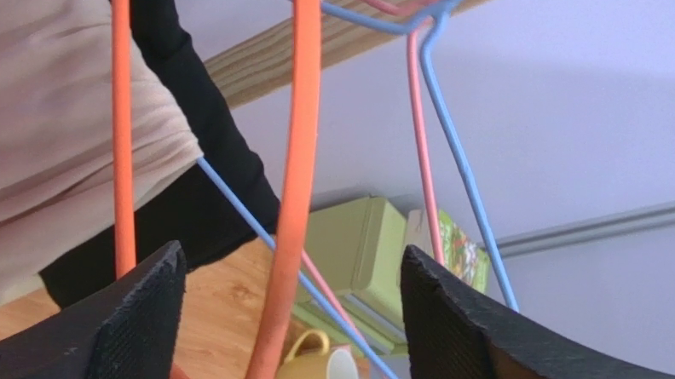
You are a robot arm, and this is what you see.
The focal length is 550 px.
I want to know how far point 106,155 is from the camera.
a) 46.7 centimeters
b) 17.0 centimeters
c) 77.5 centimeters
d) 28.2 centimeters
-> d) 28.2 centimeters
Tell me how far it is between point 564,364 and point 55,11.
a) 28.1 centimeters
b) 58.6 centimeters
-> a) 28.1 centimeters
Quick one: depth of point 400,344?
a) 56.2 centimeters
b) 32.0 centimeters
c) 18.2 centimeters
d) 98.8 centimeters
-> d) 98.8 centimeters
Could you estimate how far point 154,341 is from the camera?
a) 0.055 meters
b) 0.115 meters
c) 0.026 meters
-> b) 0.115 meters
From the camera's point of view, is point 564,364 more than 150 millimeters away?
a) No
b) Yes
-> a) No
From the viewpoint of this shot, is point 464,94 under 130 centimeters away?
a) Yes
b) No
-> a) Yes
